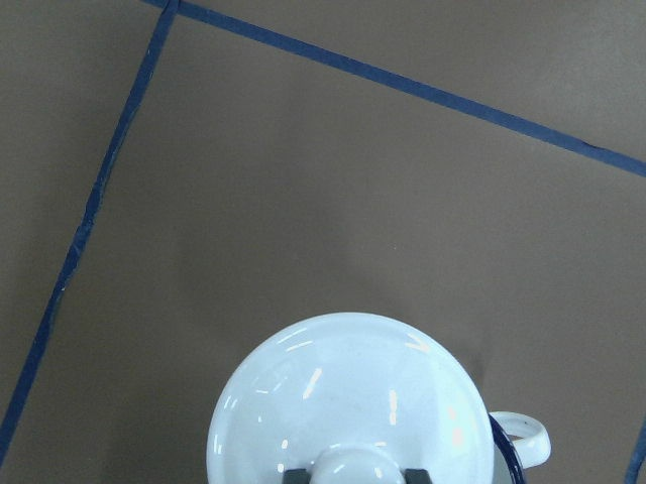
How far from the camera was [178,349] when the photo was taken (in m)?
0.310

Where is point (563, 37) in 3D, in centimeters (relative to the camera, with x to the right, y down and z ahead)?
(16.5, -14.2, 32.0)

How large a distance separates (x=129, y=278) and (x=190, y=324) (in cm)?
5.1

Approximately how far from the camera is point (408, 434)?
181 mm

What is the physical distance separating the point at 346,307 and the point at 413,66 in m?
0.170

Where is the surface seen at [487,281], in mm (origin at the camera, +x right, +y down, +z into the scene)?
(109, 25, 313)

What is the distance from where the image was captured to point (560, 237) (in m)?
0.314

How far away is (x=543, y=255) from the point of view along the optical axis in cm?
31.3

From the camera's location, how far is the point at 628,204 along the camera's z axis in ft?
1.033

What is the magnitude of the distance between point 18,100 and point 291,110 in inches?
7.36

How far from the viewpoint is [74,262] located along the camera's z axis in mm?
313

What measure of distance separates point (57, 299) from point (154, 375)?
0.083m

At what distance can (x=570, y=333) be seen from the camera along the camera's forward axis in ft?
1.020

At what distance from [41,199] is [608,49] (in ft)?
1.308

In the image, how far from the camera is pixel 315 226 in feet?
1.032

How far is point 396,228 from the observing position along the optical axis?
1.032 ft

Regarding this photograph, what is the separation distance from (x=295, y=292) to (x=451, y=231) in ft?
0.369

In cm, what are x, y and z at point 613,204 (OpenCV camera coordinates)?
(19.5, -2.7, 31.5)
